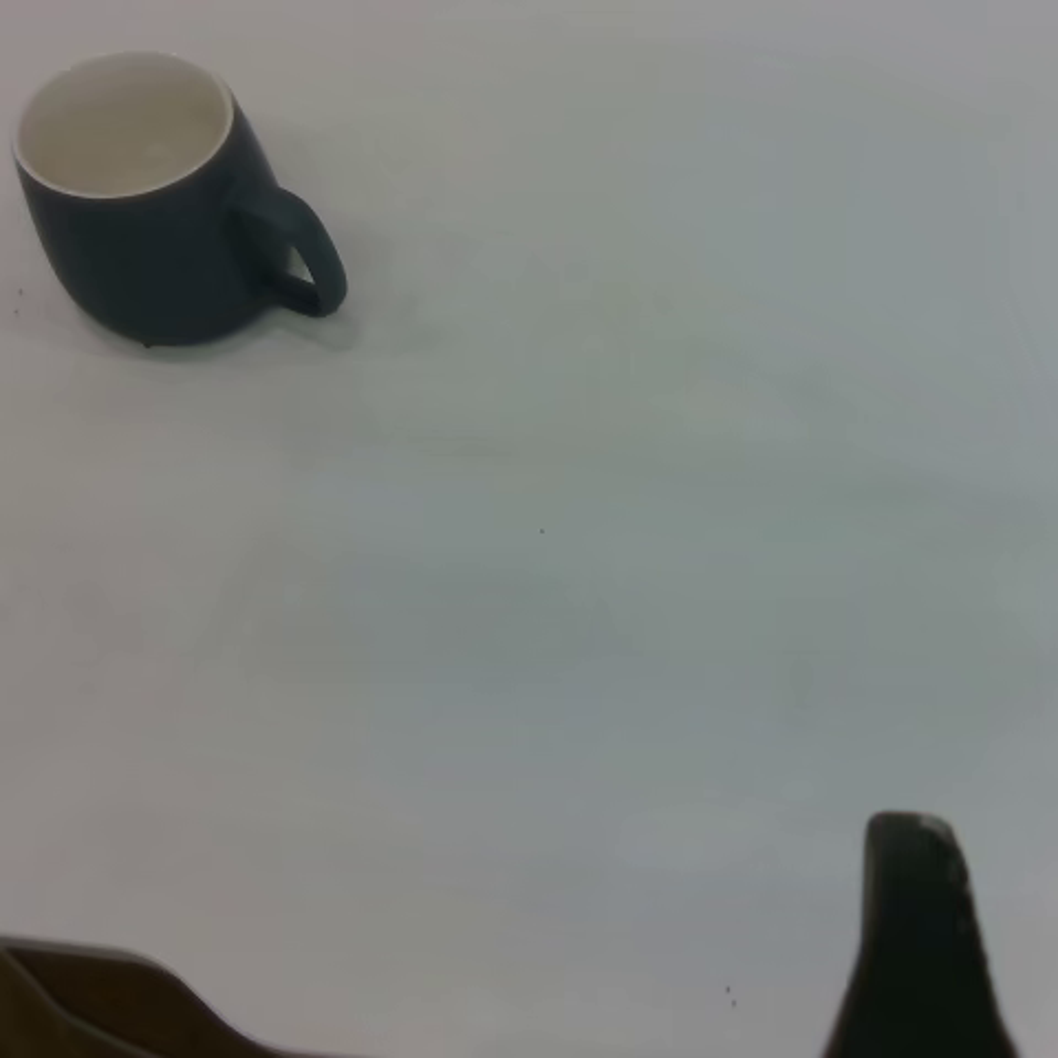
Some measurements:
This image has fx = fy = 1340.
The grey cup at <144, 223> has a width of 9.6 cm.
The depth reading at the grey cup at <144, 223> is 49.6 cm.
